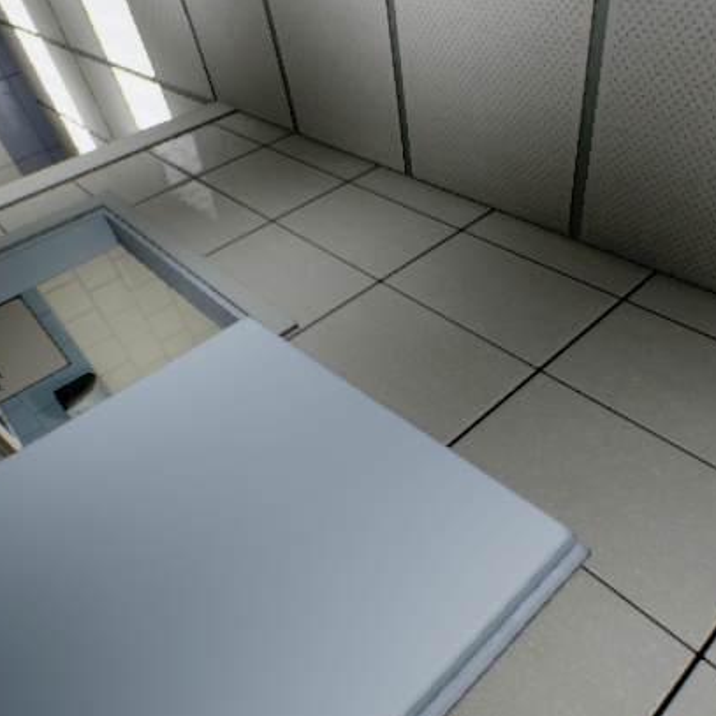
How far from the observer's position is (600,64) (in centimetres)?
190

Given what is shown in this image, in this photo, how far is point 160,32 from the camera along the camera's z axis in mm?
4383

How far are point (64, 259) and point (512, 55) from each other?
8.13ft

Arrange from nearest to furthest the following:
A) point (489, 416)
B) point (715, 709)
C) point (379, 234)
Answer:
point (715, 709), point (489, 416), point (379, 234)

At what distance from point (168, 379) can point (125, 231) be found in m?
1.42

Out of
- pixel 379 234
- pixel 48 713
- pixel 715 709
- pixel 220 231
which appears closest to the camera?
pixel 715 709

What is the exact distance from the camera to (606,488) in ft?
4.83

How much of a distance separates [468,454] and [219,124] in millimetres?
3248

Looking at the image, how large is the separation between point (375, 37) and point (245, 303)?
4.48 feet

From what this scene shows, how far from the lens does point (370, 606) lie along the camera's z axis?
114 centimetres

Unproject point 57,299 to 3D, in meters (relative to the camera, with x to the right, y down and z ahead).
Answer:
(-1.98, -0.36, 3.96)

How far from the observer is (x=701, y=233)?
1.89 metres

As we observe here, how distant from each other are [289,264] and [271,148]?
1314mm

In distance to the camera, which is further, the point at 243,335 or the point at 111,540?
the point at 243,335

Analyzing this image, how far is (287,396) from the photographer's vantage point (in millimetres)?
1744

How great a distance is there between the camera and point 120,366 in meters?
4.45

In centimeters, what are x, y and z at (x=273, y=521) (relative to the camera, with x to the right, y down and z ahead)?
(-21, 41, 138)

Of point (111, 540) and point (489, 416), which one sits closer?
point (111, 540)

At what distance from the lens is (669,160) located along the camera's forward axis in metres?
1.86

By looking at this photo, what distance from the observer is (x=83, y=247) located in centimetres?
326

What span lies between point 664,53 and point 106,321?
3.76m

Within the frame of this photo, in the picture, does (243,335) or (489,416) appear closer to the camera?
(489,416)

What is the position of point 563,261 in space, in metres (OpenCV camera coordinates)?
(0.84, -0.38, 2.26)
